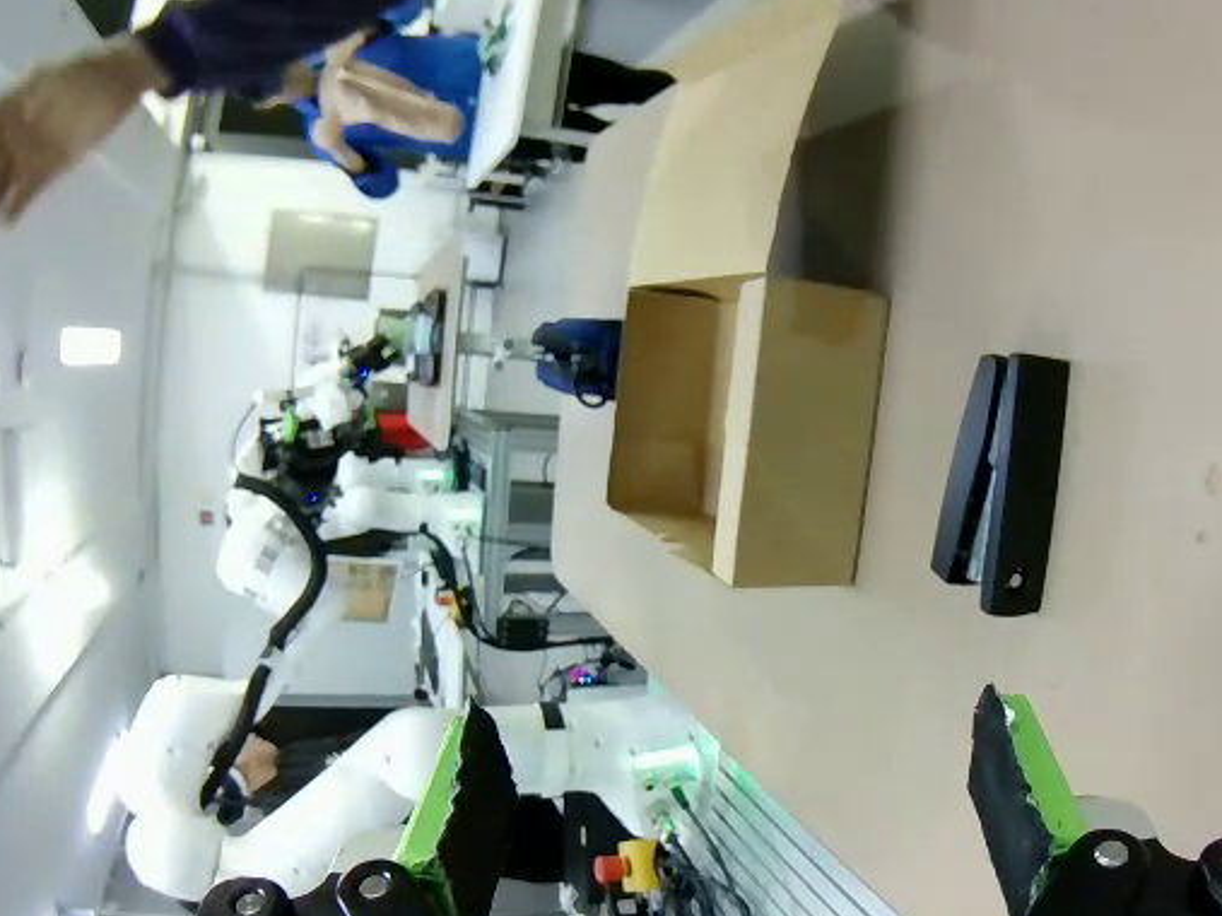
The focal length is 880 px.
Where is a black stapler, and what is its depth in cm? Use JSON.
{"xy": [1003, 473], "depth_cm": 38.4}
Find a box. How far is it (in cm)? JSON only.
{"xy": [753, 365], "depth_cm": 49.1}
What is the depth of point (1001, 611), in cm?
39.1
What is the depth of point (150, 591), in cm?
510.6
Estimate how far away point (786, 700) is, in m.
0.612
